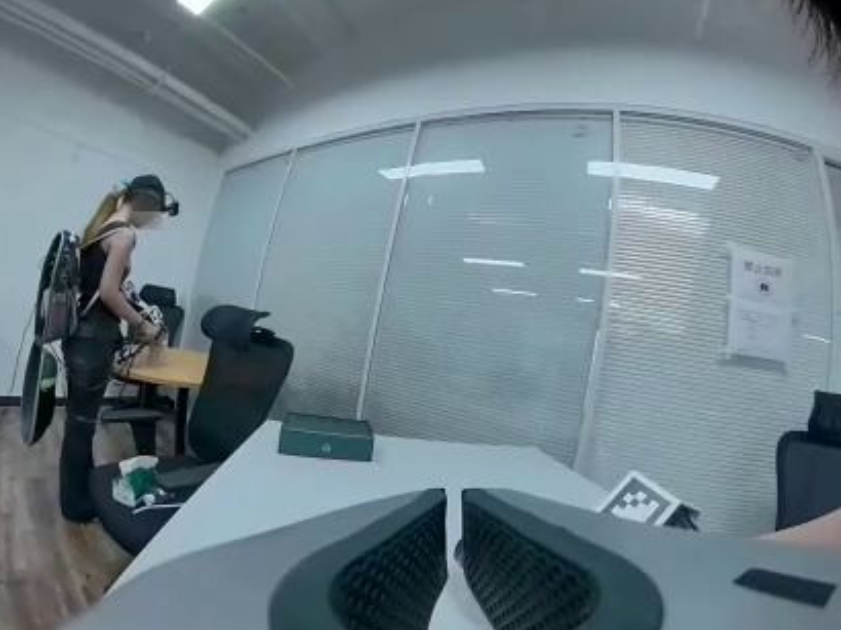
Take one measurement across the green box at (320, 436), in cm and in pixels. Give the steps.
Physical span ≈ 23.6 cm
Opposite edges: (279, 432), (373, 443)
Span in pixels = √((373 − 279)² + (443 − 432)²) = 95 px
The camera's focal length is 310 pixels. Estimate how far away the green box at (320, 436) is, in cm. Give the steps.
Distance = focal length × physical span / span in pixels = 310 × 23.6 / 95 = 77.0 cm
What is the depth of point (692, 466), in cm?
101.0
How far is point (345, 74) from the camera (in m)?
1.827
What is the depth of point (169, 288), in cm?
207.1
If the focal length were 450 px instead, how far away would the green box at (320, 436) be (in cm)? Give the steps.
Distance = focal length × physical span / span in pixels = 450 × 23.6 / 95 = 111.8 cm
